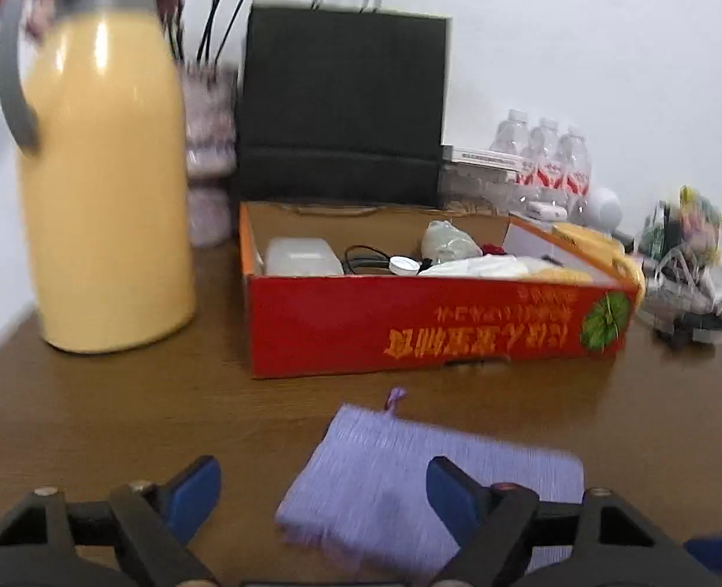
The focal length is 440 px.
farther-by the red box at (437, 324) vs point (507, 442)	5 cm
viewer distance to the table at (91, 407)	22 cm
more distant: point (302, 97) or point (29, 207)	point (302, 97)
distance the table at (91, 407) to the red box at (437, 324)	23 cm
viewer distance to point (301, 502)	17 cm
